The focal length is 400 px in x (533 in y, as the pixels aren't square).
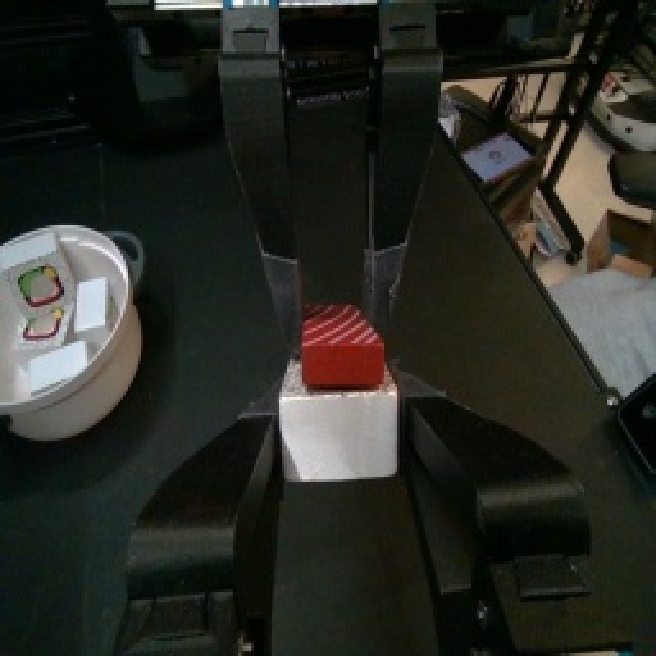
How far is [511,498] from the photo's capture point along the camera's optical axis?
7.3 cm

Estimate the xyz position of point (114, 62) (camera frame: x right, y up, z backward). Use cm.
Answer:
(-23.6, 22.1, -43.6)

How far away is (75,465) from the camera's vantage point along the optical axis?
0.909 ft

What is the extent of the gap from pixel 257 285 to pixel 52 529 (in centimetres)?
20.2

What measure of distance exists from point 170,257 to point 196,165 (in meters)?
0.105

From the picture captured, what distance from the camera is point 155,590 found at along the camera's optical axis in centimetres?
6.9

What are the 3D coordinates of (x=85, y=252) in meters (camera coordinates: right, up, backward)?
(-0.191, 0.047, -0.313)

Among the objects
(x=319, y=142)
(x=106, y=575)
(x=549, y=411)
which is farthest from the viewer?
(x=319, y=142)

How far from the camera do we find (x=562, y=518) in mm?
72

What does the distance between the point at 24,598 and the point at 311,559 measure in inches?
6.79

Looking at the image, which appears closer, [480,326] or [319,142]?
[480,326]

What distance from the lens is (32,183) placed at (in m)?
0.405

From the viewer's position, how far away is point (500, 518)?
0.235ft

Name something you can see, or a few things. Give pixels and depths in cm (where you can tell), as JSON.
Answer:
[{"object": "sushi", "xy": [342, 352]}, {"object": "pot", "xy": [57, 321], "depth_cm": 30.1}]

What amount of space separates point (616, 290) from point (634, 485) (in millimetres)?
375

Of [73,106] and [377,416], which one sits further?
[73,106]

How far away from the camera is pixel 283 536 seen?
0.267m

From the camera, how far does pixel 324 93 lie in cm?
52.4
